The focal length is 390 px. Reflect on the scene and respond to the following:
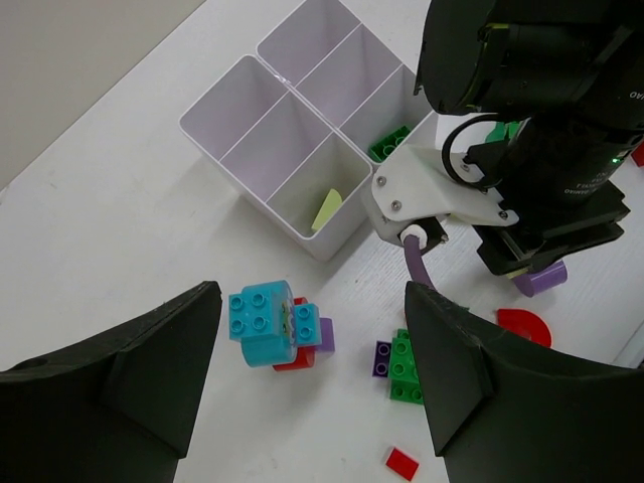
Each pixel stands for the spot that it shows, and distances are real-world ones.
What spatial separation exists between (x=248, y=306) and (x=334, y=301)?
142 millimetres

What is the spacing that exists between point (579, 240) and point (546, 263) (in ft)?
0.127

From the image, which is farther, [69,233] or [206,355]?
[69,233]

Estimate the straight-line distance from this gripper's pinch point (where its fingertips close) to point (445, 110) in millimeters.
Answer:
98

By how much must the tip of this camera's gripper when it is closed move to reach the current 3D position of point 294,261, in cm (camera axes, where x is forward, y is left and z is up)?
(27.4, 2.7, 0.1)

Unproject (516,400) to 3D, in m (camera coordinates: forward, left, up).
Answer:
(0.063, -0.031, -0.025)

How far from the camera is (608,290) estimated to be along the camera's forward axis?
349 mm

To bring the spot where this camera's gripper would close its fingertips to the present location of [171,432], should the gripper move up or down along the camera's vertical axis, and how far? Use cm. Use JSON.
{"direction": "down", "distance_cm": 3.4}

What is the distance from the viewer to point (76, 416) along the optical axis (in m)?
0.066

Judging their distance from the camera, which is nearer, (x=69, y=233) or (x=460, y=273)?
(x=460, y=273)

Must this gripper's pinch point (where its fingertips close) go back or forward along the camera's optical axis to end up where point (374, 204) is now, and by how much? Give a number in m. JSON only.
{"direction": "forward", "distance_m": 0.084}

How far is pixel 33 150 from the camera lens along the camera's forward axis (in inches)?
21.90

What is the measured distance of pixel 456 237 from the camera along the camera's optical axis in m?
0.395

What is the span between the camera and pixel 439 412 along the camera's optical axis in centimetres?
10.6

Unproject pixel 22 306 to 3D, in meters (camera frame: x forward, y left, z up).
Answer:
(0.477, 0.371, -0.073)

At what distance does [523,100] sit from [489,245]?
9.4 centimetres

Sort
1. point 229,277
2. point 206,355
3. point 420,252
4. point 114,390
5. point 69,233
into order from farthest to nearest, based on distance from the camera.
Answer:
point 69,233, point 229,277, point 420,252, point 206,355, point 114,390

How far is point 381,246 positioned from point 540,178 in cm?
20.4

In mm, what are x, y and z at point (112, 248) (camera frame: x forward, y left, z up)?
(480, 261, -1)

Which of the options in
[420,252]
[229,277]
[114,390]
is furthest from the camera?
[229,277]

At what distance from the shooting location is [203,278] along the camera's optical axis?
1.441 ft

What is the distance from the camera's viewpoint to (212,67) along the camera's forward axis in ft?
1.812

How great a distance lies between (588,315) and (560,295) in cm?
2.7

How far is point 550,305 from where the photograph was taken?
35.5 cm

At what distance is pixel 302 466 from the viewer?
352 mm

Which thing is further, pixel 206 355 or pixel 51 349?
pixel 51 349

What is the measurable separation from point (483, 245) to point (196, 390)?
0.608 feet
